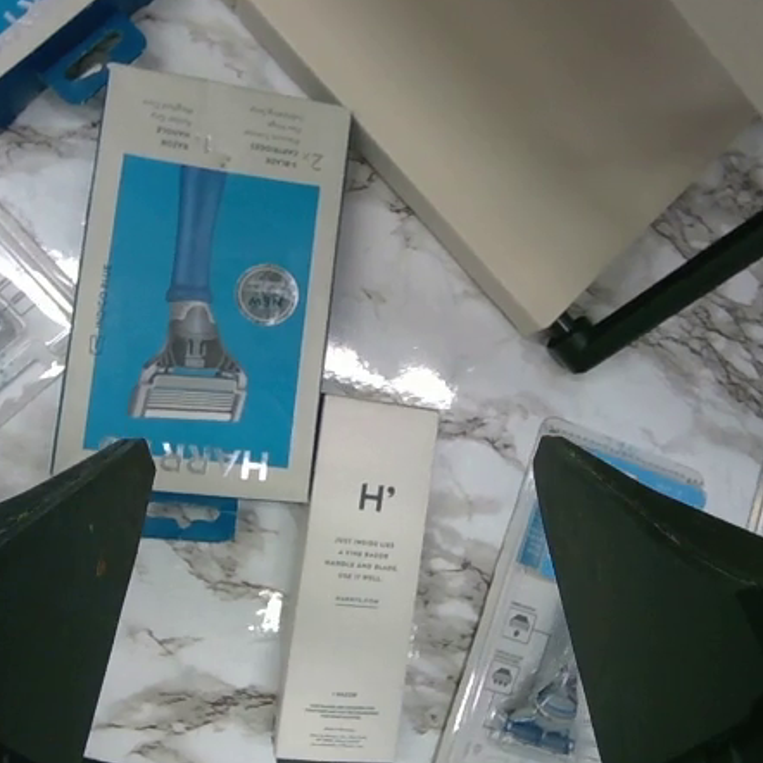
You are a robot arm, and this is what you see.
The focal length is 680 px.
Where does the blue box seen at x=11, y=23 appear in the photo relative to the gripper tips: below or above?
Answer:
above
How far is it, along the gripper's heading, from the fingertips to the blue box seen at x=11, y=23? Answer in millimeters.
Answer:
229 millimeters
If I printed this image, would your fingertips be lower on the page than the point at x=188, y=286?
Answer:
yes
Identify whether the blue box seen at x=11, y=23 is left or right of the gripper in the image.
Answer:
left
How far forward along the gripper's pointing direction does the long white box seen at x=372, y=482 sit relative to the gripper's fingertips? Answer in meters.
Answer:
0.081 meters
